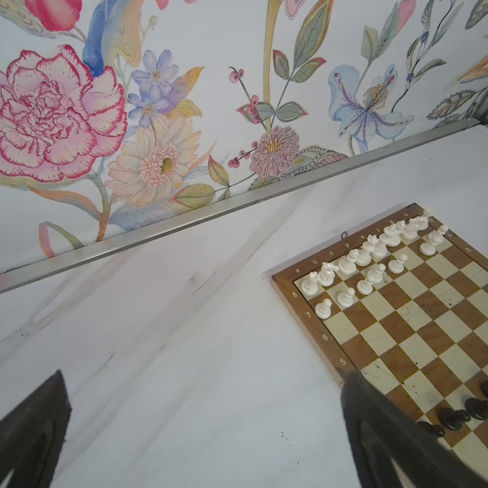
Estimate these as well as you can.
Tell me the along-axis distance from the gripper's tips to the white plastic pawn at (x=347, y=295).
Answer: About 0.175 metres
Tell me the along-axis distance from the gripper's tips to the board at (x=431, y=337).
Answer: About 0.146 metres
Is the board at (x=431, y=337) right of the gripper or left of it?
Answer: Right
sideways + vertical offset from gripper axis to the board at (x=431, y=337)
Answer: Right 0.231 metres, down 0.130 metres
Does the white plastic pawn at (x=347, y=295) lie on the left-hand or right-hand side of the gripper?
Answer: Right
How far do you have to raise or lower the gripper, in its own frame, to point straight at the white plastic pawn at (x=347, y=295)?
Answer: Down 0.103 metres
